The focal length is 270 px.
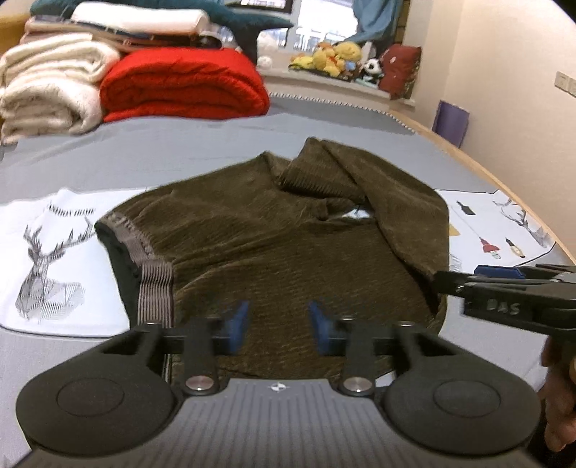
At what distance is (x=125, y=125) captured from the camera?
724 mm

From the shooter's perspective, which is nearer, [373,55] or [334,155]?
[334,155]

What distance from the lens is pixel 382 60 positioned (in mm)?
1418

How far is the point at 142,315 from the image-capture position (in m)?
0.266

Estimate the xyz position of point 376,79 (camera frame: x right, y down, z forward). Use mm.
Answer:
(641, -1075, 1455)

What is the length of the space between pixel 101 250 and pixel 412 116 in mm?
1851

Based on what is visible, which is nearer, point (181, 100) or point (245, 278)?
point (245, 278)

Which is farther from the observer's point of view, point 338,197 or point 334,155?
point 334,155

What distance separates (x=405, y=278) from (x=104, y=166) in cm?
69.1

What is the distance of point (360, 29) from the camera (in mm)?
1485

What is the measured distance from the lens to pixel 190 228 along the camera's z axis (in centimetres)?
39.6

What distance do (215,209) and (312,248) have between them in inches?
6.95

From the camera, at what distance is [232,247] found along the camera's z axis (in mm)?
380

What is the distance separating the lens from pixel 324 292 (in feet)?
1.123

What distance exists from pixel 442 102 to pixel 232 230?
1.548 m

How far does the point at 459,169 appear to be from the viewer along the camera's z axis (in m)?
0.926

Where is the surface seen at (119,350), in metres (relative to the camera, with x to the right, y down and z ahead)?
(-0.055, 0.037, 0.075)

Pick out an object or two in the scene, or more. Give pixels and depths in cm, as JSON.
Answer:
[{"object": "pants", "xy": [288, 248], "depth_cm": 39.6}]
